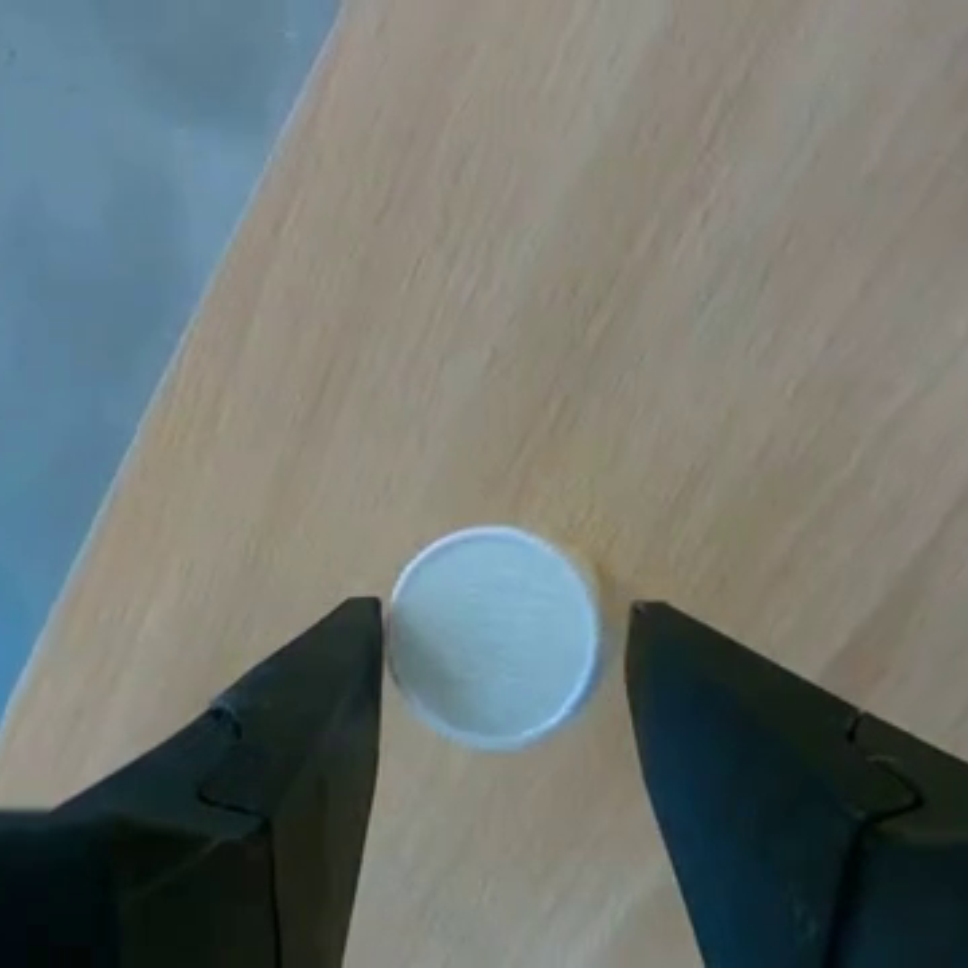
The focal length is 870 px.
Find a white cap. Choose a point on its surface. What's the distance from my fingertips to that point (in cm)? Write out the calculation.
Where the fingertips would meet: at (522, 643), depth ≈ 11.0 cm
White cap: at (498, 630), depth ≈ 9.7 cm
Ahead = object depth - fingertip depth = 9.7 - 11.0 = -1.3 cm
Right of the fingertips ≈ -0.4 cm
Down from the fingertips ≈ -0.4 cm
Straight-line distance = √(ahead² + right² + down²) = √((-1.3)² + (-0.4)² + (-0.4)²) = 1.4 cm
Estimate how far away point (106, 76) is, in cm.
111.7
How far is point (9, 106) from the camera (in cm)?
114.8
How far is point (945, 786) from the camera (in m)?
0.06
